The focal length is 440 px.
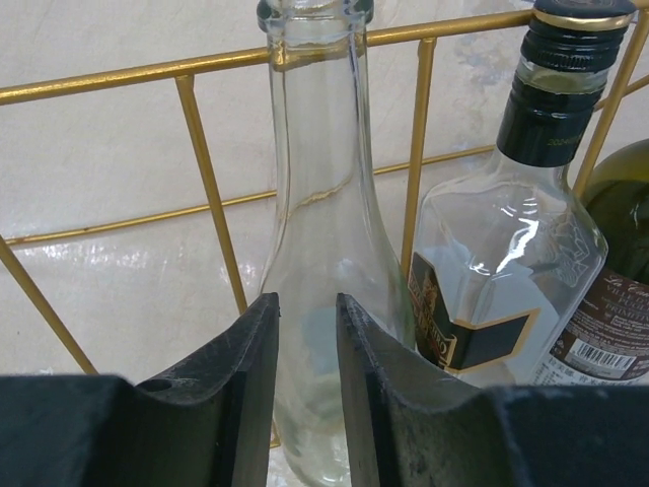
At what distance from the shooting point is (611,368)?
25.3 cm

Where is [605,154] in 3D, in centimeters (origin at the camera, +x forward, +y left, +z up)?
(38.6, -24.2, 7.6)

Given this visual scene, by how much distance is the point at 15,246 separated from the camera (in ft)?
1.066

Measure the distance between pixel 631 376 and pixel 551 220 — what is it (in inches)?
5.84

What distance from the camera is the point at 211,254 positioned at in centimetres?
34.1

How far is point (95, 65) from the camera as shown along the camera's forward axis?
1.124 feet

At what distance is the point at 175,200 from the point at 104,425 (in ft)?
1.071

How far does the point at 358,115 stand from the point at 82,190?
27.3 centimetres

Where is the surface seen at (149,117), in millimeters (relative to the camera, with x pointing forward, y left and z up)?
(344, 139, 100)

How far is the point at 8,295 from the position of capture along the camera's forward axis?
32.1 centimetres

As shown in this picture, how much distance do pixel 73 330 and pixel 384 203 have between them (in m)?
0.261

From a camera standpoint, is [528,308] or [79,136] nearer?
[528,308]

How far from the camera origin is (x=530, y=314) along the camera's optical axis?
19.9cm

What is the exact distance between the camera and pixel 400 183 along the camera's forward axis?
0.362m

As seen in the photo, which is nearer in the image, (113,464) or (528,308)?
(113,464)

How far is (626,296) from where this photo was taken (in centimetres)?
21.9

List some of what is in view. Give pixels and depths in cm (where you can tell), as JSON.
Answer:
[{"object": "square clear liquor bottle", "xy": [506, 244]}, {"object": "wine rack", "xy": [215, 205], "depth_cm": 17.7}, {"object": "clear empty wine bottle", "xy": [323, 202]}]

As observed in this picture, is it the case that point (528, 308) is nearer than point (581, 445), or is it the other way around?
point (581, 445)
